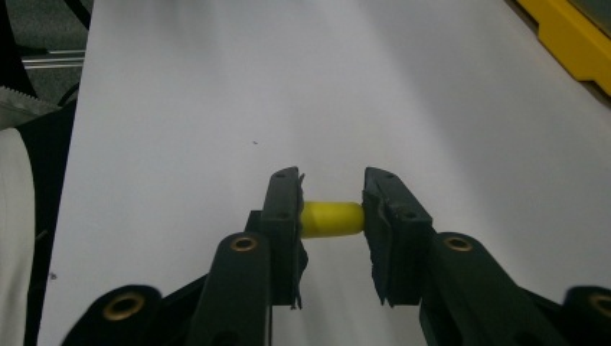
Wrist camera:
how about the point at column 42, row 39, is it farther than 64 cm from the camera Answer: Yes.
For the log: distance between the point at column 444, row 110 and the point at column 42, row 39? Answer: I get 149.6 cm.
Estimate the distance between the camera and the point at column 444, row 110. Answer: Roughly 19.7 cm from the viewpoint.
Need depth of the point at column 578, row 58 from the camera. Answer: The depth is 22.5 cm.
Is the point at column 172, row 136 nearer than 10 cm to the camera or not? Answer: No.
